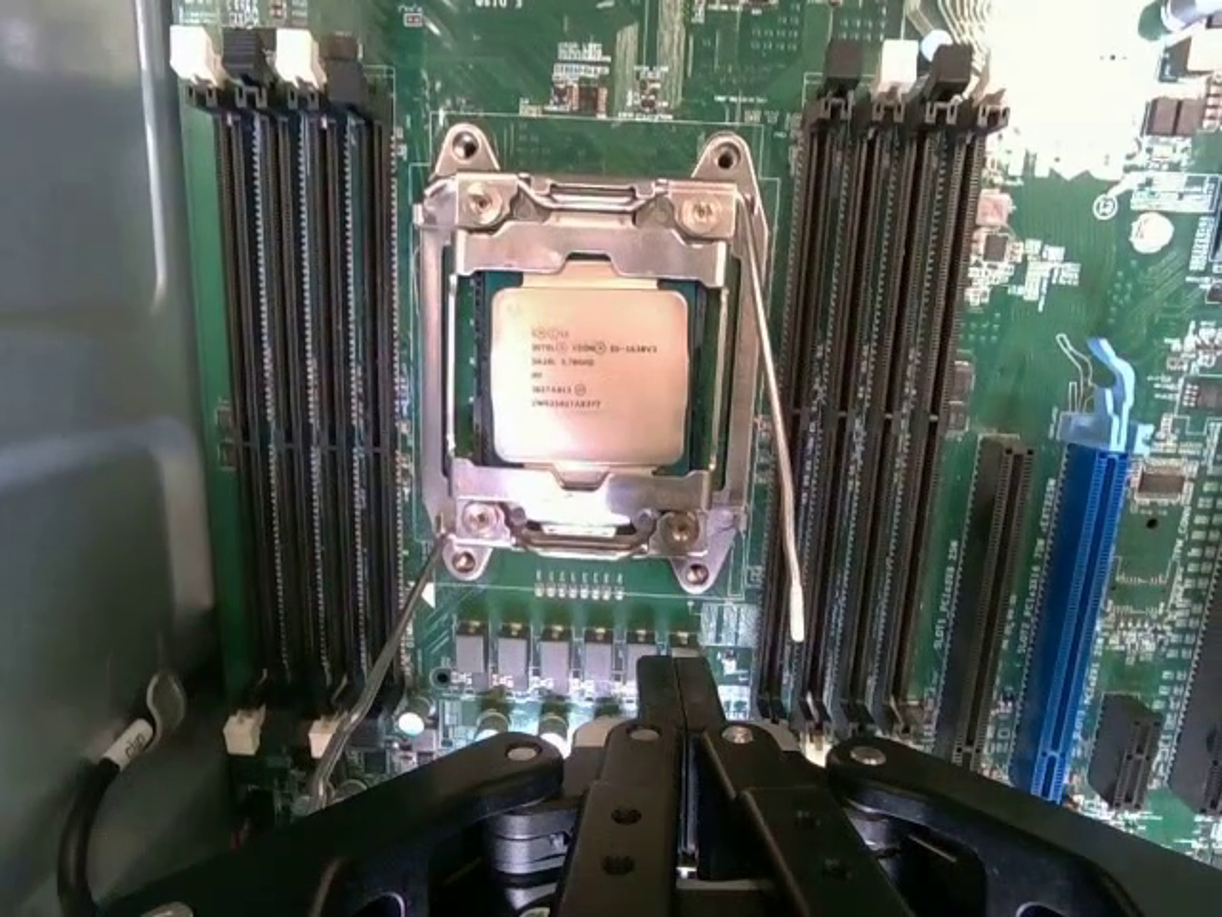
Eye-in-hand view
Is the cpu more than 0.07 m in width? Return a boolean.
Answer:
False
